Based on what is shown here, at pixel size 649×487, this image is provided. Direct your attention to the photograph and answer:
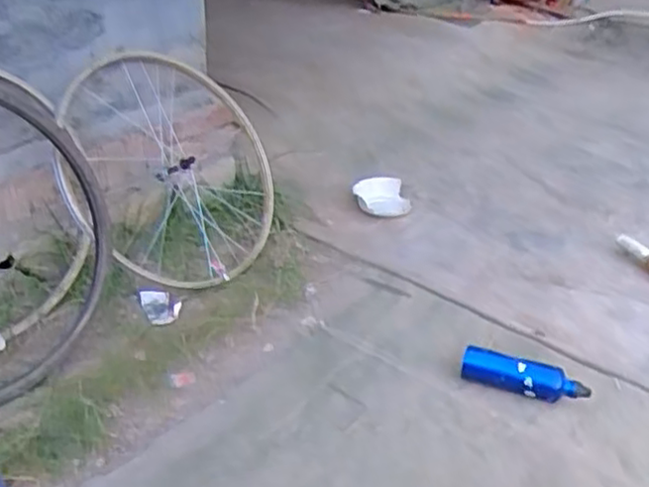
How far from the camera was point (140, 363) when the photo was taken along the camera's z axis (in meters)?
1.44

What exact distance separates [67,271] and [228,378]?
1.729 ft

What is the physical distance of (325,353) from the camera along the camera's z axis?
57.93 inches

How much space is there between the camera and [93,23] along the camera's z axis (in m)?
1.67

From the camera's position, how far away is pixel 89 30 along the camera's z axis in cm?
167.6

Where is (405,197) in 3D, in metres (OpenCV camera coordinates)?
(0.238, -0.133, 2.058)

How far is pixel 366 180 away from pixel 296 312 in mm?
574

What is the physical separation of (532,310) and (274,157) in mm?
903

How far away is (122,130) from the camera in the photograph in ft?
5.74

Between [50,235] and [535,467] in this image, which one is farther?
[50,235]

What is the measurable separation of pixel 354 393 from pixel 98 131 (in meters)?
0.90

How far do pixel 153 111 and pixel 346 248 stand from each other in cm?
64.4

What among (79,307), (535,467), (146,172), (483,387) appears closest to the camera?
(535,467)

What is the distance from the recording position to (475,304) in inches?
63.30

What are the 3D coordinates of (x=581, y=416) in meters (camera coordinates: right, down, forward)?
(0.488, 0.328, 1.334)

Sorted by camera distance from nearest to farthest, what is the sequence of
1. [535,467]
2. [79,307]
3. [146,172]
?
[535,467] → [79,307] → [146,172]

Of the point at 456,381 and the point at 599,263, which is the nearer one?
the point at 456,381

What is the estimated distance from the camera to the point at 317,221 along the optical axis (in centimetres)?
201.0

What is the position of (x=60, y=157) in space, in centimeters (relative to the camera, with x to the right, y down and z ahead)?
(-58.4, -19.1, 155.7)

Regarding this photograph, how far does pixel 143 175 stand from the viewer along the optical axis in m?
1.74

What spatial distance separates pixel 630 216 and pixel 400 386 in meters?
0.89

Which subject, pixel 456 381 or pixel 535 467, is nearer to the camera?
pixel 535 467

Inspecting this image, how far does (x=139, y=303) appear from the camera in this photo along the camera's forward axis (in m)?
1.64
